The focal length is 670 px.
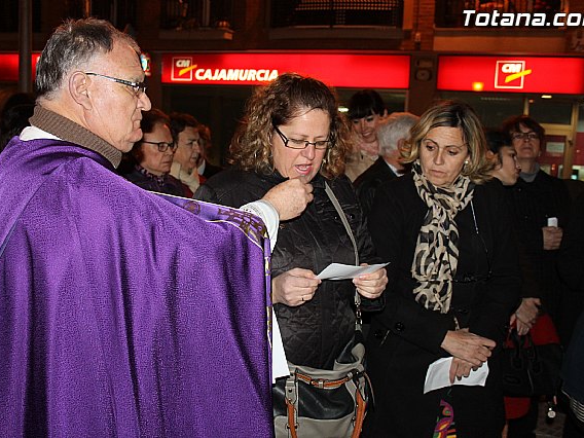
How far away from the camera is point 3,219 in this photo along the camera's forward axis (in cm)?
201

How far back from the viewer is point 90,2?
18.4m

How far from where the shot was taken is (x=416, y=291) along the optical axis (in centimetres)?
336

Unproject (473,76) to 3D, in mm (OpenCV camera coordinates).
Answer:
(3949, -3099, 14542)

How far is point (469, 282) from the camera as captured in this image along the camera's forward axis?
3422mm

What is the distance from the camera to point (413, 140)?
11.9 ft

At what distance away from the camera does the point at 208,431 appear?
7.12 feet

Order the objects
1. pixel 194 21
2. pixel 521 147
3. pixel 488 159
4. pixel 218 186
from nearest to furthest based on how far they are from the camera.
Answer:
pixel 218 186 → pixel 488 159 → pixel 521 147 → pixel 194 21

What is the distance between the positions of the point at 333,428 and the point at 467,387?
94cm

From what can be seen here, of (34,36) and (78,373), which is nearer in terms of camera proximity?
(78,373)

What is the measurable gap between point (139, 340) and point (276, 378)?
2.55 feet

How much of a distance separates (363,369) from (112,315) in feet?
4.23

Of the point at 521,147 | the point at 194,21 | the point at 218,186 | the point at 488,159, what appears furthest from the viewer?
the point at 194,21

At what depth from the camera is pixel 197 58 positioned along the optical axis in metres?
17.0

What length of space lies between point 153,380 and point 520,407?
2.99 m

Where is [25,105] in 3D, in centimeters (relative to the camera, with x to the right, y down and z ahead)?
(-155, -66, 386)

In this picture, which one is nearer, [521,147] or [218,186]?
[218,186]

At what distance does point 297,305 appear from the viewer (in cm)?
265

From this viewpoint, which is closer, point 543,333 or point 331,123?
point 331,123

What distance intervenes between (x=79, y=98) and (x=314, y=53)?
14.2m

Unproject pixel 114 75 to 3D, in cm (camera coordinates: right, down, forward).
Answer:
(-58, -47, 218)

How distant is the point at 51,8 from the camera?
18828mm

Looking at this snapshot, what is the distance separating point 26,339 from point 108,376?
266 mm
